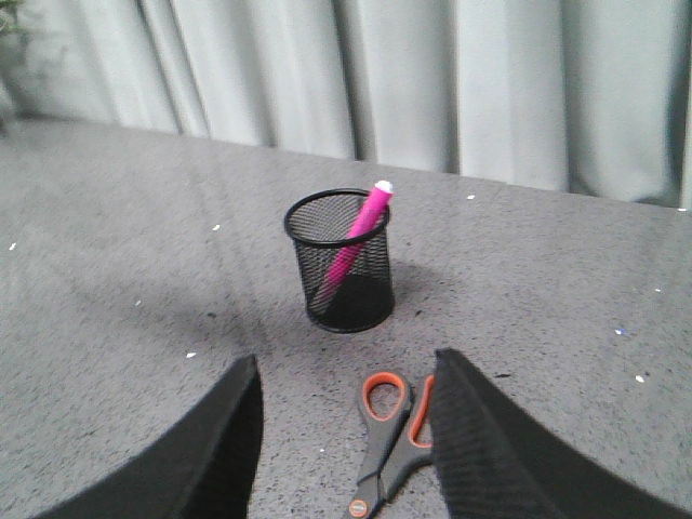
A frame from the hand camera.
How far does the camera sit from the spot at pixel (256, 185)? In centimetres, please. 70.9
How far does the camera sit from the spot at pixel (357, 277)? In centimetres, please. 44.3
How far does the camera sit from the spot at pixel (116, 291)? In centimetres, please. 54.1
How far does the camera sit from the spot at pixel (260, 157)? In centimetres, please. 78.7
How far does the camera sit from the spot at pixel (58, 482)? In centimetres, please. 36.3
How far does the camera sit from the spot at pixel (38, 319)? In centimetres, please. 51.4
